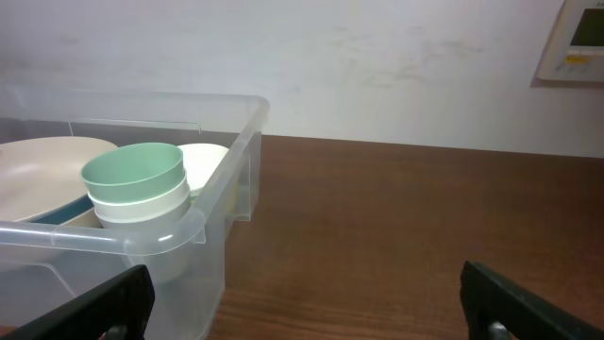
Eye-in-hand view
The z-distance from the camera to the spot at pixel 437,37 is 51.7 cm.
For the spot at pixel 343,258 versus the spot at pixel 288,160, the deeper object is the spot at pixel 288,160.
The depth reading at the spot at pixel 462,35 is 51.0 cm.
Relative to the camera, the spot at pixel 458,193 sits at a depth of 45.6 cm.
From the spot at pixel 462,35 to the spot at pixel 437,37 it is 4.1 cm.
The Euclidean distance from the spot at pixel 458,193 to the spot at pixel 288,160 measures 27.4 cm.
